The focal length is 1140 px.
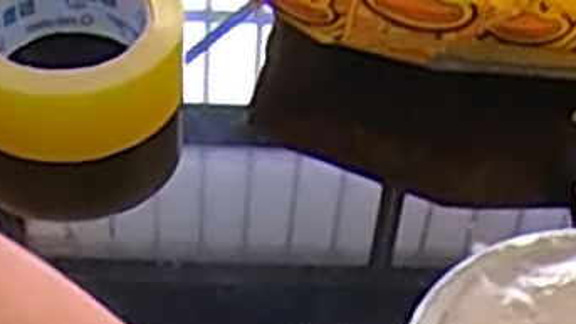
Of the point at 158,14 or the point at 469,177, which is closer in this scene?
the point at 158,14

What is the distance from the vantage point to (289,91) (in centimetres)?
57.5

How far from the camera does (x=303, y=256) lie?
627 millimetres

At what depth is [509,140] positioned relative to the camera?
1.931 ft

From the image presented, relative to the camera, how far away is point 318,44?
54.9 cm

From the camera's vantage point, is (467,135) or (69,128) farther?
(467,135)

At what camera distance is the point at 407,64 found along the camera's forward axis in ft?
1.821

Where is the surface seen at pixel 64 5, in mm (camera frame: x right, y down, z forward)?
(-109, -76, 553)

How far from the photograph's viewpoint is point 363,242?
2.066ft

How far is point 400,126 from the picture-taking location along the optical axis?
1.923 ft

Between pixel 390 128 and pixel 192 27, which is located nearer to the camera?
pixel 390 128

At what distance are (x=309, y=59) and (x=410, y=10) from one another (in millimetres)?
56

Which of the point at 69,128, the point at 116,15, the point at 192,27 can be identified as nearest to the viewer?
the point at 69,128

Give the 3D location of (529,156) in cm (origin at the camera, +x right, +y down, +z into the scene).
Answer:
(12.2, -0.3, 59.1)

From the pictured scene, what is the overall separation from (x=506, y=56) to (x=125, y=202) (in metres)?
0.195

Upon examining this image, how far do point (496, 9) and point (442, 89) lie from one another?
59mm

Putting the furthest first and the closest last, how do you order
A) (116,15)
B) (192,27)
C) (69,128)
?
(192,27), (116,15), (69,128)

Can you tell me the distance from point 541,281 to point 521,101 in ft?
0.608

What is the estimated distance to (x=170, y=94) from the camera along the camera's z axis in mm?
517

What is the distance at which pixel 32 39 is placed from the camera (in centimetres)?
55.9

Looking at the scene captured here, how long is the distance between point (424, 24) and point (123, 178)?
157 mm

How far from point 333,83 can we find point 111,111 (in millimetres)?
119

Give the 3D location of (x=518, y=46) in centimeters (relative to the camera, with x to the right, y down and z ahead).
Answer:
(10.9, -5.5, 55.3)
